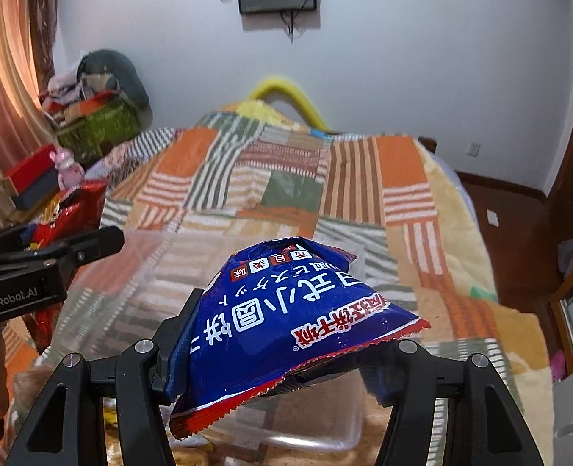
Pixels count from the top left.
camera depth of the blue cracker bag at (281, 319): 7.6 cm.
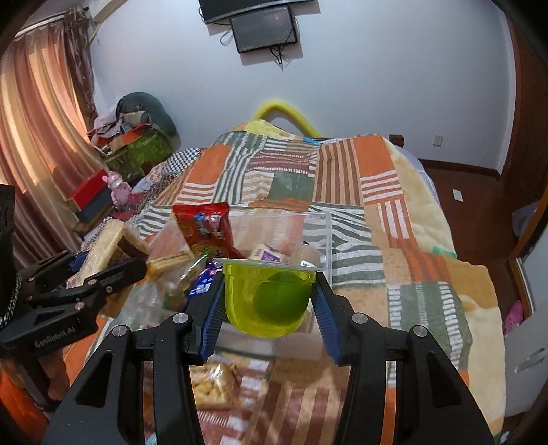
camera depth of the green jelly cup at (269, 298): 10.8 cm.
